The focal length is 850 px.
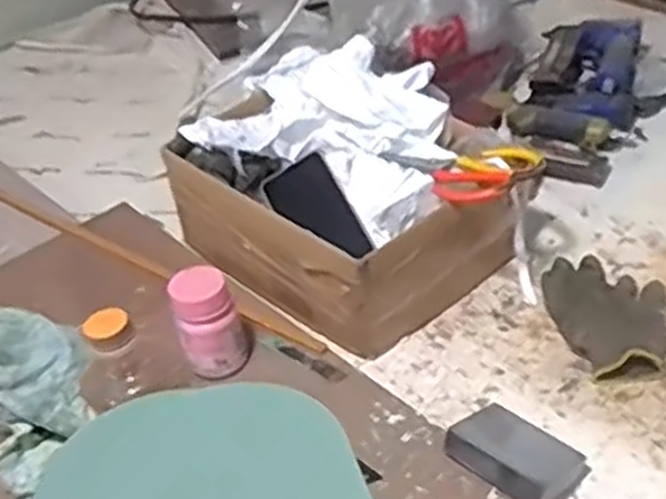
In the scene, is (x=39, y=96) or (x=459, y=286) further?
(x=39, y=96)

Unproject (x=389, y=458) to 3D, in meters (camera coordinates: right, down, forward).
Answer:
(0.049, 0.181, 0.719)

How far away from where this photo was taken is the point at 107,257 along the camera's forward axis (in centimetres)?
100.8

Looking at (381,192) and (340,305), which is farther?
(381,192)

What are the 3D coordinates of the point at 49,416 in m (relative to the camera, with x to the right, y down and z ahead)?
(-0.239, 0.144, 0.733)

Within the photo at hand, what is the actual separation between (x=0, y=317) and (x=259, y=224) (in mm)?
260

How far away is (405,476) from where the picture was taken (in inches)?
27.63

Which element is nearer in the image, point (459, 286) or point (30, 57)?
point (459, 286)

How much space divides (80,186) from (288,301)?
0.476 m

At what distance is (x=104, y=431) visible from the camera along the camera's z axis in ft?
1.691

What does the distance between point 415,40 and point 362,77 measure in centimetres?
21.2

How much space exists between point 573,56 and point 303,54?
0.419 meters

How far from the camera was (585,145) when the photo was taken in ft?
3.642

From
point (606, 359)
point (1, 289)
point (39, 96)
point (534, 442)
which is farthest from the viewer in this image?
point (39, 96)

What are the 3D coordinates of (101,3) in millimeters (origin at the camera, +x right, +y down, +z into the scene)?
(-399, -418, 1624)

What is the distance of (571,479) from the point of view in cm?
67.4

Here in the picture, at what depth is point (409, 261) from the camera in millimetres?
816

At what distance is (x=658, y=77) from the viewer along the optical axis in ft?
4.052

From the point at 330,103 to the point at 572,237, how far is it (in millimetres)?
312

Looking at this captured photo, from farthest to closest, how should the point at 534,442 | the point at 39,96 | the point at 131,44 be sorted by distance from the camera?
1. the point at 131,44
2. the point at 39,96
3. the point at 534,442

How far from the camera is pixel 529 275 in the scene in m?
0.914

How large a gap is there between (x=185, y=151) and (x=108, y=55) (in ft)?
2.193

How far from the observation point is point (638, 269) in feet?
2.959
